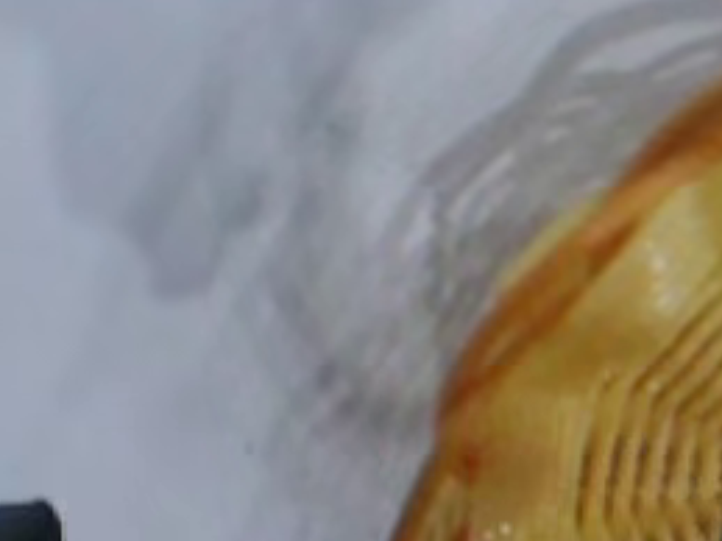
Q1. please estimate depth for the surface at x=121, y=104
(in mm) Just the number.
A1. 167

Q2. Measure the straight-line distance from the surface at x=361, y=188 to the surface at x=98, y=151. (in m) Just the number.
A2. 0.031

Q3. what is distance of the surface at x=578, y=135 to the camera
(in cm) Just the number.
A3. 16.0

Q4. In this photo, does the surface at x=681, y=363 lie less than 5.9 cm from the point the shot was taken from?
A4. no

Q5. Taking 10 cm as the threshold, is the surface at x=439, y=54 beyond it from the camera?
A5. yes

